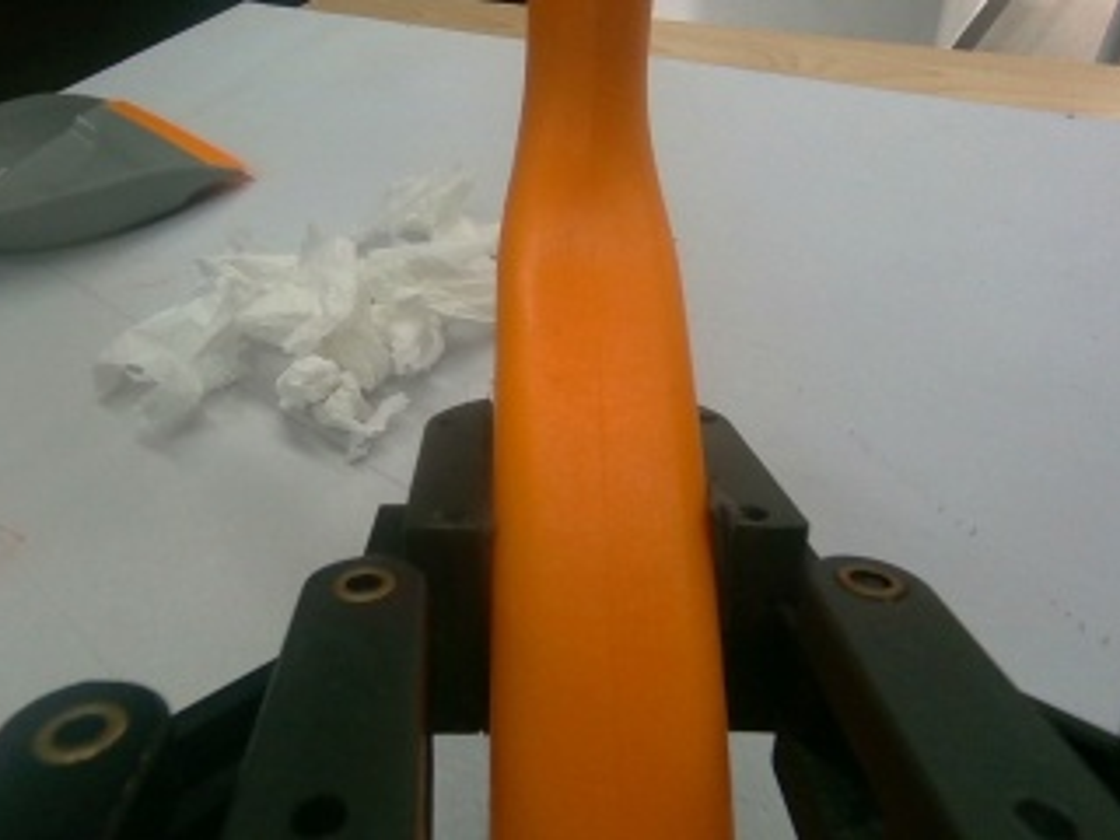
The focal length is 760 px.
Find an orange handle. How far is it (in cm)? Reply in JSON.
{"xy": [610, 694], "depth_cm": 7.0}
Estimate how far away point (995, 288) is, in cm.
25.4
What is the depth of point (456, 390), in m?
0.263
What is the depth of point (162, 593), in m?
0.223
